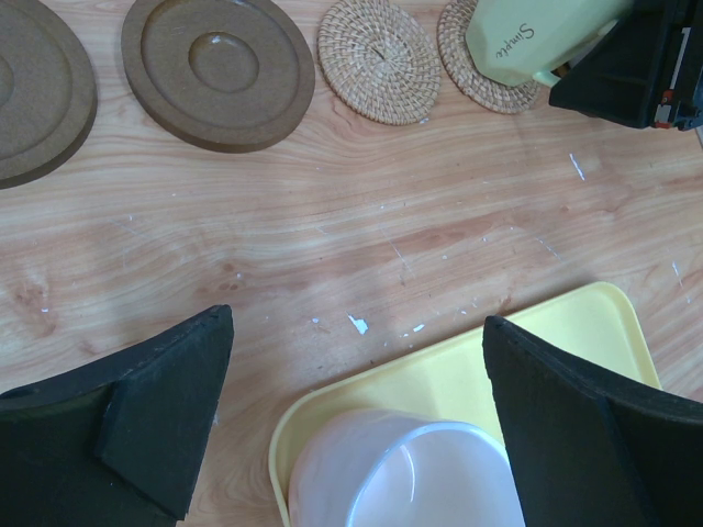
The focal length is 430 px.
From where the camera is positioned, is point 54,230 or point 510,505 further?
point 54,230

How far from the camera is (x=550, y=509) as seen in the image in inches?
3.74

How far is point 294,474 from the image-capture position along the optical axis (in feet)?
0.710

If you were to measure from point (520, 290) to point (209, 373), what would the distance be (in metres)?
0.255

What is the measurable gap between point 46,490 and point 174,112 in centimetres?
21.5

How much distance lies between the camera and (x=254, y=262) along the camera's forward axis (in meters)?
0.246

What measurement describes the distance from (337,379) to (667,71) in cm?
24.5

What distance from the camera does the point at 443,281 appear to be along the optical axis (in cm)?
29.4

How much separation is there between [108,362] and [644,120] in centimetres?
27.8

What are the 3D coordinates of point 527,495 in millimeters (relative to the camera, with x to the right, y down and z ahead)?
(43, 58, 108)

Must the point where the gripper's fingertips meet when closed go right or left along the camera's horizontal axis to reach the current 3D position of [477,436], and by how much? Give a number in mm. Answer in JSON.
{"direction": "right", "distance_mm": 50}

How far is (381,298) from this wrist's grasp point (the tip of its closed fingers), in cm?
12.5

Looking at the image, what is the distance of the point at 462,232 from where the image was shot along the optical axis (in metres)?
0.309

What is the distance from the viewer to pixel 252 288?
0.796 ft

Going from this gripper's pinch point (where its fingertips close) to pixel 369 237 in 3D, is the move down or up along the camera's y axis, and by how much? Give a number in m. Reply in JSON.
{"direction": "up", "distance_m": 0.038}

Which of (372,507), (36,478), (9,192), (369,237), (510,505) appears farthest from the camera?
(369,237)

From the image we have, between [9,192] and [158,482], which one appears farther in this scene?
[9,192]

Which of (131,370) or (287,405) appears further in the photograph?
(287,405)

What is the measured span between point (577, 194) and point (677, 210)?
140 mm

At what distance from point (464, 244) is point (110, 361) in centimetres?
25.3

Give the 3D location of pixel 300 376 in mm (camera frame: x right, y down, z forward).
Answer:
(-33, 62, 244)

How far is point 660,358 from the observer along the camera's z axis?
36.8 centimetres

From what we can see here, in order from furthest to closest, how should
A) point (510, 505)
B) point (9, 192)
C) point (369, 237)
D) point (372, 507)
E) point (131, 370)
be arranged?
point (369, 237), point (372, 507), point (9, 192), point (510, 505), point (131, 370)

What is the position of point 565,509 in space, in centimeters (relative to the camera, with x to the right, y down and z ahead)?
(4.3, 5.1, 8.9)

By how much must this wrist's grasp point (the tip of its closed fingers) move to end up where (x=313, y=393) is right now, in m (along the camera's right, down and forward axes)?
(-0.023, 0.050, 0.083)

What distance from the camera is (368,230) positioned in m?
0.279

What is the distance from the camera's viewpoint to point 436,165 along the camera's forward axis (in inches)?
12.28
